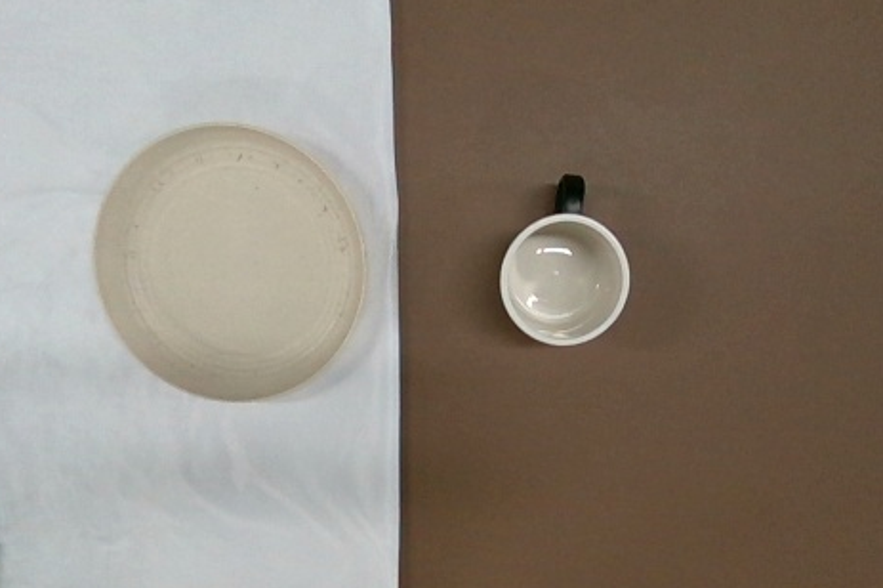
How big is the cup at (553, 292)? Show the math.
Real span ≈ 10.3 cm
Edges: (525, 330), (604, 228)
Span in the image = √((604 − 525)² + (330 − 228)²) = 129 px
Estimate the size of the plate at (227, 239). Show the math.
Real span ≈ 22.3 cm
Edges: (230, 125), (230, 399)
Span in the image = 399 − 125 = 274 px
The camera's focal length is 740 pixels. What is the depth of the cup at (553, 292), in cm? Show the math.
Distance = focal length × real span ÷ span in the image = 740 × 10.3 ÷ 129 = 59.1 cm
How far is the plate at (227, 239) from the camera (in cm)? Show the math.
Distance = focal length × real span ÷ span in the image = 740 × 22.3 ÷ 274 = 60.2 cm
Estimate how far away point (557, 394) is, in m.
0.641
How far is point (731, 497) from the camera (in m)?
0.655
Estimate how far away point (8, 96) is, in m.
0.594
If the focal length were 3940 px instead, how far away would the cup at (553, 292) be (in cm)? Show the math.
Distance = focal length × real span ÷ span in the image = 3940 × 10.3 ÷ 129 = 314.6 cm
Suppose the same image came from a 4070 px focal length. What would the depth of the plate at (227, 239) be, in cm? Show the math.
Distance = focal length × real span ÷ span in the image = 4070 × 22.3 ÷ 274 = 331.2 cm
